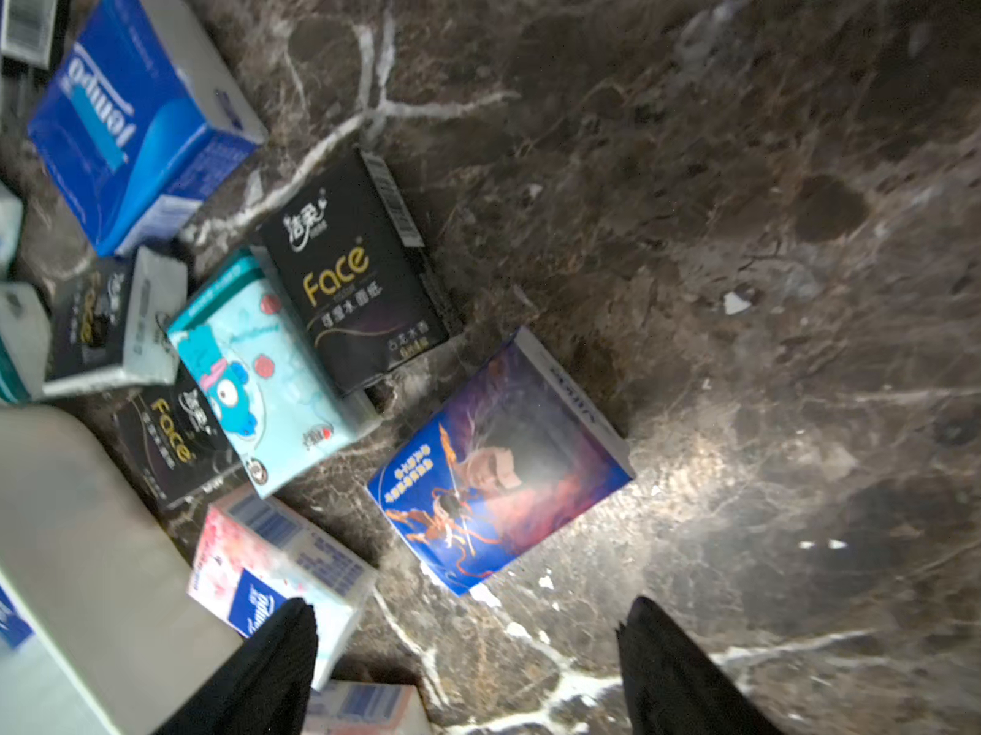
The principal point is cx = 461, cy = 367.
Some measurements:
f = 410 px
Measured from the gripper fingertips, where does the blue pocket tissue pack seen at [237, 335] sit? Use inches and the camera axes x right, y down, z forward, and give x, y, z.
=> (-3.2, -2.5, 2.1)
